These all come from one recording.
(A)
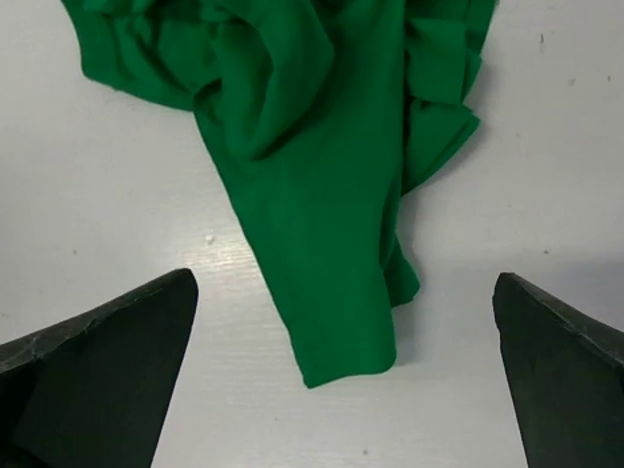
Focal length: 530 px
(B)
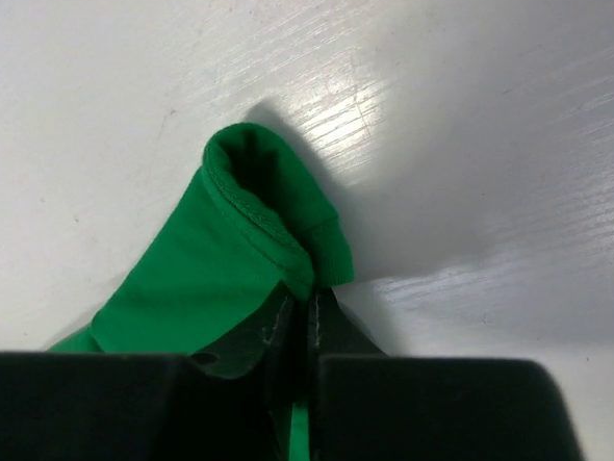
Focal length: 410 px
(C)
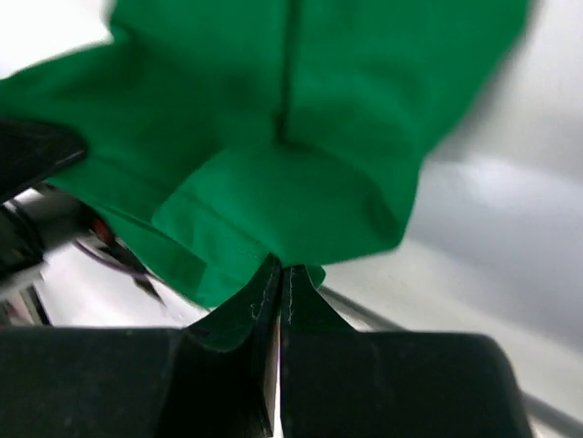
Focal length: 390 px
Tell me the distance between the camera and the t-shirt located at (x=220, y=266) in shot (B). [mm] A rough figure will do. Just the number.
152
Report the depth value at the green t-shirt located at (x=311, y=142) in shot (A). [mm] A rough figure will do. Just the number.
311
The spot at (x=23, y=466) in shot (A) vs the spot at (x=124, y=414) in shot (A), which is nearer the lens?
spot at (x=23, y=466) in shot (A)
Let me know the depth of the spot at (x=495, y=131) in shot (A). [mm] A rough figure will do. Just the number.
296
